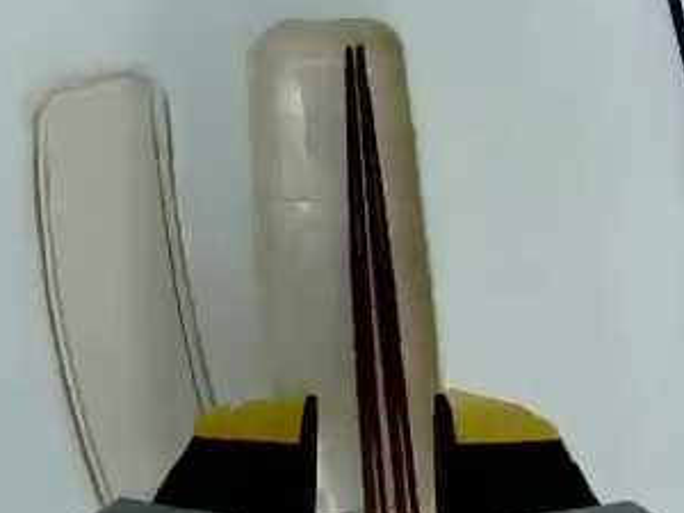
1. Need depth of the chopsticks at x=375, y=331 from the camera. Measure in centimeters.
16.3 cm.
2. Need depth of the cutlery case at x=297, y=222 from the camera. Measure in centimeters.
16.3 cm.
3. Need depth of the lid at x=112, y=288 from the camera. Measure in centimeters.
15.6 cm.
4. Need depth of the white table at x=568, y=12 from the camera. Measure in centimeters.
18.3 cm.
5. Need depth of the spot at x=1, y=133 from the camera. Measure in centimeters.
15.2 cm.
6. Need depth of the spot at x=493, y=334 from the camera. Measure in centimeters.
17.2 cm.
